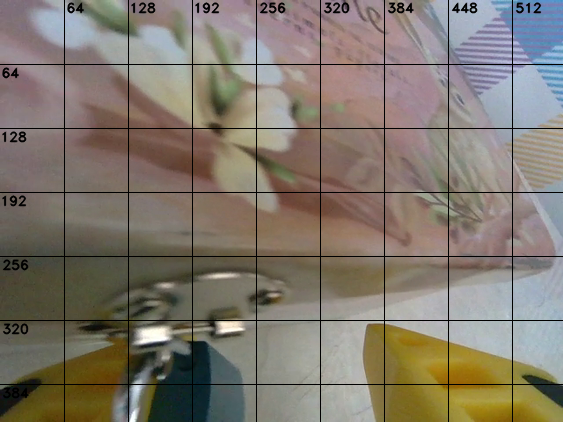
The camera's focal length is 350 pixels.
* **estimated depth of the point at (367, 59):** 0.089 meters
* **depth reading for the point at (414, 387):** 0.061 meters
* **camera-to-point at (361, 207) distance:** 0.062 meters
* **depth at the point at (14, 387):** 0.061 meters
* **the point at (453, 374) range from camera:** 0.071 meters
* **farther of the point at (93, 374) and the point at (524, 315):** the point at (524, 315)
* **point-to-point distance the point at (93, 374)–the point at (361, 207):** 0.063 meters
